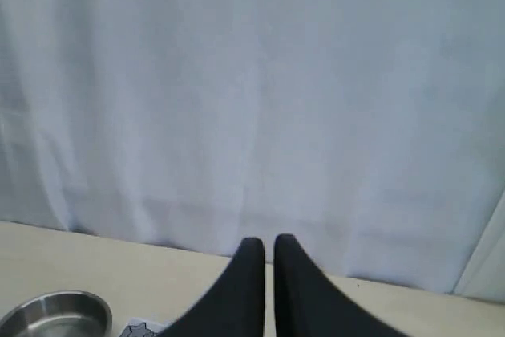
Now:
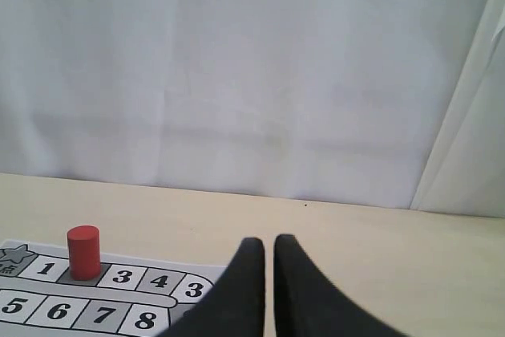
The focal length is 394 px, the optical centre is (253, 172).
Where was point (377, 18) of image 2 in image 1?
[427, 145]
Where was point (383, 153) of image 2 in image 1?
[430, 247]
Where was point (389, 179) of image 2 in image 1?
[435, 268]
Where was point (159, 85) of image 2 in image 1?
[240, 185]
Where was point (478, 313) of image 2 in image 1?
out of view
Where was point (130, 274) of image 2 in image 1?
out of view
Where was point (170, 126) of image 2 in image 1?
[247, 214]
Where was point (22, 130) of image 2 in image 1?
[135, 210]
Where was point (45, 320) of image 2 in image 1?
out of view
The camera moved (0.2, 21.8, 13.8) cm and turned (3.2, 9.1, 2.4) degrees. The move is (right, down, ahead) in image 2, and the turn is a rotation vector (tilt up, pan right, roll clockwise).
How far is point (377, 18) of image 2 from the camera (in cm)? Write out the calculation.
In image 1: (427, 145)
Lens distortion: small
Corrected for the turn = (427, 145) rotated by (-3.2, -9.1, -2.4) degrees = (355, 162)
Parallax in y = 162 − 18 = 144 px
Pixels from centre = 162 − 172 = -10 px
Depth = (focal length × move down − pixels from centre × move ahead) ÷ parallax = (394 × 21.8 − (-10) × 13.8) ÷ 144 = (8589.2 − (-138)) ÷ 144 = 8727.2 ÷ 144 = 60.6 cm
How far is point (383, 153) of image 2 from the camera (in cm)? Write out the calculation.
In image 1: (430, 247)
Lens distortion: small
Corrected for the turn = (430, 247) rotated by (-3.2, -9.1, -2.4) degrees = (364, 259)
Parallax in y = 259 − 153 = 106 px
Pixels from centre = 259 − 172 = 87 px
Depth = (focal length × move down − pixels from centre × move ahead) ÷ parallax = (394 × 21.8 − 87 × 13.8) ÷ 106 = (8589.2 − 1200.6) ÷ 106 = 7388.6 ÷ 106 = 69.7 cm
